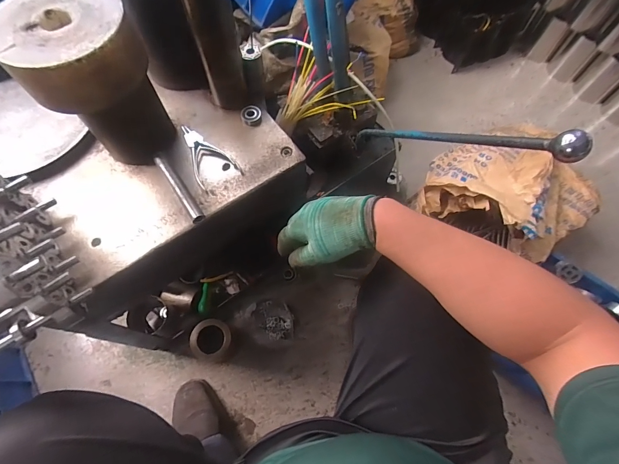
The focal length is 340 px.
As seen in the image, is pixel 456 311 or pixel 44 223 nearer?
pixel 456 311

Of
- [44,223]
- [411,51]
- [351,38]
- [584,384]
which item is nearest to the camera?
[584,384]

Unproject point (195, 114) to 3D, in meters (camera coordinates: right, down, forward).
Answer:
(-0.205, -0.211, 0.608)

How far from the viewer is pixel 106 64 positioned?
0.378m

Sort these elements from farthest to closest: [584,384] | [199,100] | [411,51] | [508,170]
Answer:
[411,51] → [508,170] → [199,100] → [584,384]

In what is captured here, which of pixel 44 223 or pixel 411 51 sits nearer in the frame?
pixel 44 223

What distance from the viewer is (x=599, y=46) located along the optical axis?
121.7 centimetres

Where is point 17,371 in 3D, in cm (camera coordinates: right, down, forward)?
(-69.7, 33.5, 81.0)

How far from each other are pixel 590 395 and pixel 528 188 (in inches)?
26.41

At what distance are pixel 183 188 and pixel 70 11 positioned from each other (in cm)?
24.4

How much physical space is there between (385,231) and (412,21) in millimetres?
1252

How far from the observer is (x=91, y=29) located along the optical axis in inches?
14.63

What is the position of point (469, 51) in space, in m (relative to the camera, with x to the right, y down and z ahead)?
(0.579, -0.652, 1.222)

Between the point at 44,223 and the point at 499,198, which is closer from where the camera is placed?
the point at 44,223

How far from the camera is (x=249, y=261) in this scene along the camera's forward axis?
0.925 m

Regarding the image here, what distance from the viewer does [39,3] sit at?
0.391m

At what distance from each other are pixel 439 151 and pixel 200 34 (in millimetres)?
669

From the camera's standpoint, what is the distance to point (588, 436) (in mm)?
268

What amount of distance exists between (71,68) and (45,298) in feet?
0.844

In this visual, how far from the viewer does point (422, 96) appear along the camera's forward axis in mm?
1200

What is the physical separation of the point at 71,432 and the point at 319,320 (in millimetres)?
604

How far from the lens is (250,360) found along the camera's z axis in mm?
866

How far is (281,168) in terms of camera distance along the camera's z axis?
563 millimetres
